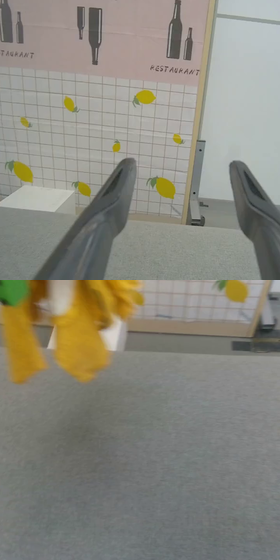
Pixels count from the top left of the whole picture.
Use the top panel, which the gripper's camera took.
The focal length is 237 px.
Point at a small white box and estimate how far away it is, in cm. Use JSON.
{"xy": [36, 198], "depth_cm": 90.1}
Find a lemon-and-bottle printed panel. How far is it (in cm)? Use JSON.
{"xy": [36, 93], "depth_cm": 87.1}
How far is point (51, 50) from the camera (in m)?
0.827
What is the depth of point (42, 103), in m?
0.882
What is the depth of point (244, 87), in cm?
101.9
